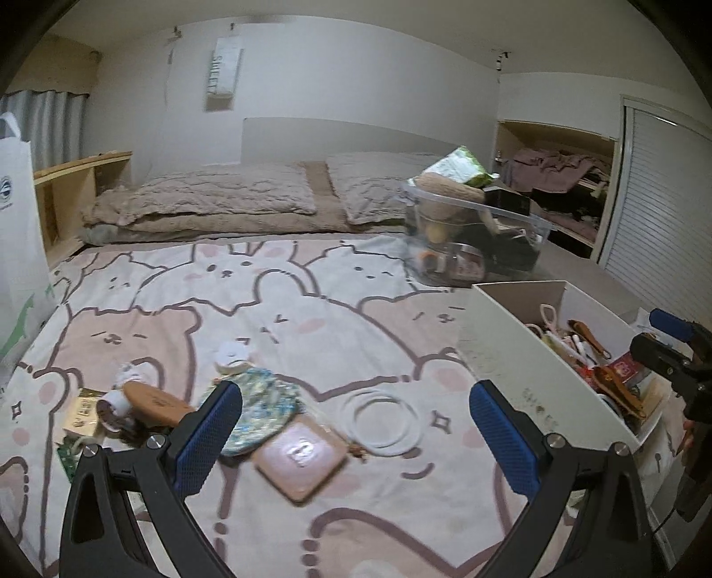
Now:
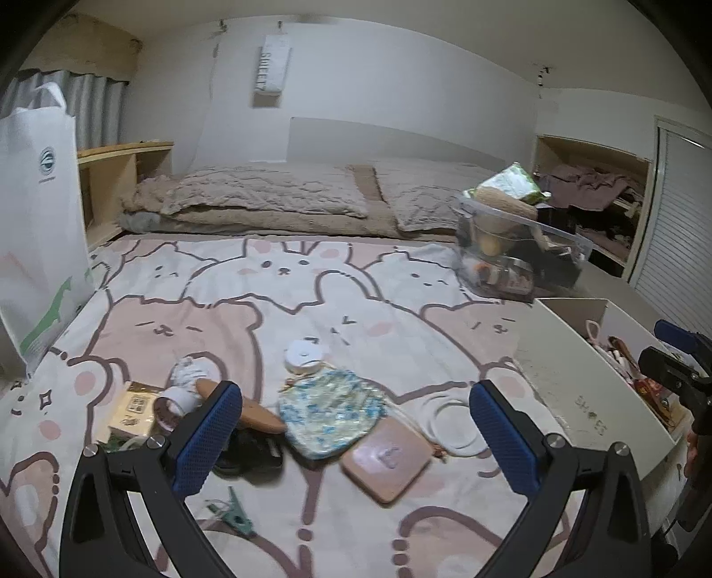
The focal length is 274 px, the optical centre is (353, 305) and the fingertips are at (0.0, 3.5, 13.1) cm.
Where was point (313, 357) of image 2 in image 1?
[239, 357]
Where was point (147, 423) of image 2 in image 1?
[92, 425]
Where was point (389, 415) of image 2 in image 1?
[305, 412]
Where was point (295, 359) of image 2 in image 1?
[222, 360]
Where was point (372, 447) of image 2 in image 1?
[283, 445]
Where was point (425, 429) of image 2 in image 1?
[343, 427]
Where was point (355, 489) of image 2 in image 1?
[268, 487]
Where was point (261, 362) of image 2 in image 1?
[195, 364]
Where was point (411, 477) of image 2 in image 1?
[323, 476]
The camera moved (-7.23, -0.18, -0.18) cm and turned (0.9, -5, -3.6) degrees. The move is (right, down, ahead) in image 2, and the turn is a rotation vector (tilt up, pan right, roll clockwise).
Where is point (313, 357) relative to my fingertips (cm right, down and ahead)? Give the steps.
In image 1: (239, 357)
Lens distortion: too large to triangulate
Depth by eye ≈ 34.7 cm
Right of the camera = (x - centre x) * depth / focal length = (313 - 353) * 34.7 / 274 = -5.1 cm
Down from the camera = (y - centre y) * depth / focal length = (357 - 305) * 34.7 / 274 = 6.6 cm
Offset = (right, down, depth) - fingertips = (-5.1, 6.6, 34.7) - (0.0, 3.5, 13.1) = (-5.1, 3.1, 21.6) cm
Between the fingers? no
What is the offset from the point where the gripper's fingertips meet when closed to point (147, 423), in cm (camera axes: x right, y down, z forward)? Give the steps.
In image 1: (92, 425)
Lens distortion: too large to triangulate
Depth by eye ≈ 19.7 cm
Right of the camera ≈ -20.6 cm
Down from the camera ≈ 11.9 cm
Offset = (right, down, depth) - fingertips = (-20.6, 11.9, 19.7) - (0.0, 3.5, 13.1) = (-20.6, 8.4, 6.6) cm
Between the fingers? no
